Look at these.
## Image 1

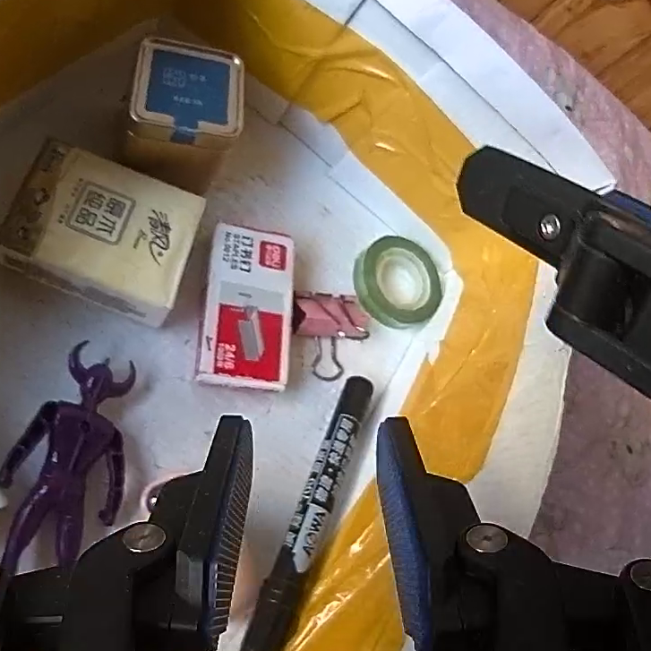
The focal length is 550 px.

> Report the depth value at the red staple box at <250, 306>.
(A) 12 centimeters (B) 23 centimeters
B
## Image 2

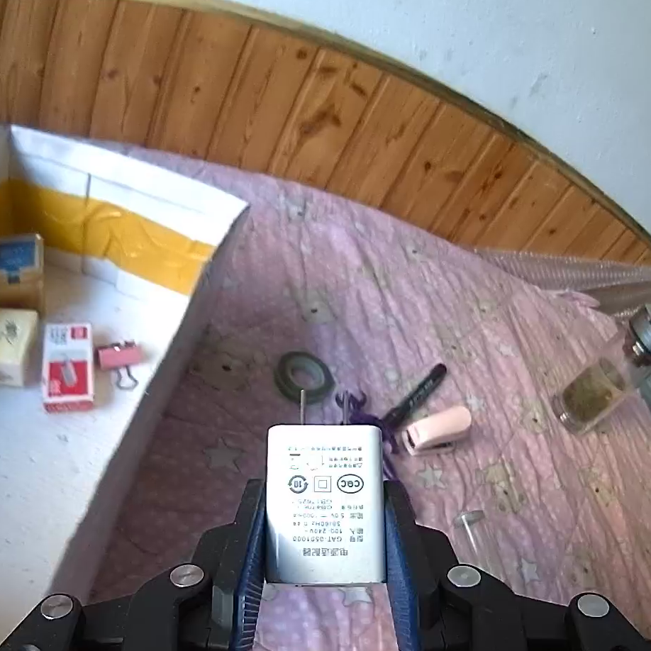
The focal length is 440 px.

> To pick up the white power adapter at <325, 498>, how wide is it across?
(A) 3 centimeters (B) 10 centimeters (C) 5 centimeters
A
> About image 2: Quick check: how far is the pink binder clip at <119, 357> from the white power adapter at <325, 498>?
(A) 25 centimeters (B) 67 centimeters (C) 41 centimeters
A
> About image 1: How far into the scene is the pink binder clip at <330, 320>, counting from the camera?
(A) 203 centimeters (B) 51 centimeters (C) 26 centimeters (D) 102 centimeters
C
